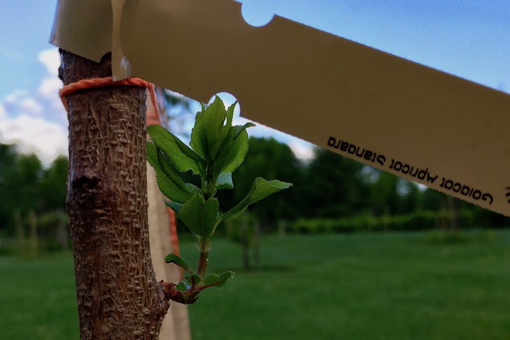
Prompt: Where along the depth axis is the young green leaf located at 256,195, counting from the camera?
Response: approximately 0.184 m

